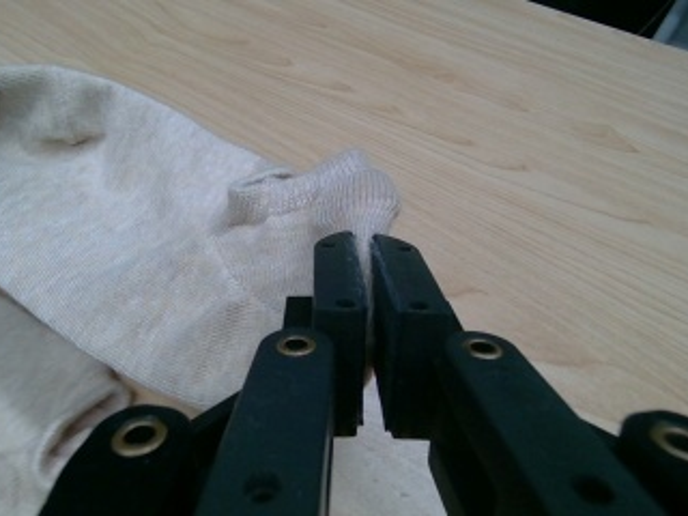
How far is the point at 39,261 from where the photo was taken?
0.380 feet

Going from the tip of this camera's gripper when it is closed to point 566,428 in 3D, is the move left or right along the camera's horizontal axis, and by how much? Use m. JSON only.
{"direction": "right", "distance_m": 0.022}

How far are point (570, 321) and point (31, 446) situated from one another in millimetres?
199

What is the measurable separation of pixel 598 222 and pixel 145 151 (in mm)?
210

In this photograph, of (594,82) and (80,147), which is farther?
(594,82)

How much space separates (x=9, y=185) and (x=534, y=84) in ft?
1.03

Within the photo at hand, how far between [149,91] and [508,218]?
0.22m

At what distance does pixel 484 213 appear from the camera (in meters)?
0.23

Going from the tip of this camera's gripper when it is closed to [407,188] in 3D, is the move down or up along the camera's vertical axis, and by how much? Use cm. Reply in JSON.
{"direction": "up", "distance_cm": 4.2}

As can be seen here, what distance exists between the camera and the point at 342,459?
0.15m

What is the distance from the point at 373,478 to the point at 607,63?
0.36 metres

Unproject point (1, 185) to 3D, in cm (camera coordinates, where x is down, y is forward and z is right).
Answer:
(-2.1, 13.2, -10.1)

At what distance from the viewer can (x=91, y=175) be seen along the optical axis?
14.7 cm

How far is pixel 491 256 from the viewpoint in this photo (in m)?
0.21

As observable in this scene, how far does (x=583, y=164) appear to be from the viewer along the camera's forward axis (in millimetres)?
268

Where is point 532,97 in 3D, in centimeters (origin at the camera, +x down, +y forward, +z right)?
(-10.6, 31.2, 12.3)

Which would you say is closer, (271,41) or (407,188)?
(407,188)

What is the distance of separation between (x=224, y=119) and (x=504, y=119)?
169 millimetres

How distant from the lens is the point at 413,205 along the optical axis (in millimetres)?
231

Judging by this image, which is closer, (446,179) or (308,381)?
(308,381)

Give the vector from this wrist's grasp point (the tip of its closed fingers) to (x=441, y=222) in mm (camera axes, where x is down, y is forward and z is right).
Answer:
(-23, 113, 42)

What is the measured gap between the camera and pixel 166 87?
282 mm

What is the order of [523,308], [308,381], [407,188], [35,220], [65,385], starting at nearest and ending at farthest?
[308,381] < [35,220] < [65,385] < [523,308] < [407,188]

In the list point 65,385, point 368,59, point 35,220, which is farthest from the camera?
point 368,59

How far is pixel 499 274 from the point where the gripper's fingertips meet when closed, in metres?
0.11

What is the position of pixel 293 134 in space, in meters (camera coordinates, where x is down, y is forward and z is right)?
(-0.069, 0.261, -0.029)

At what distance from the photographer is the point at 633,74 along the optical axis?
35.1cm
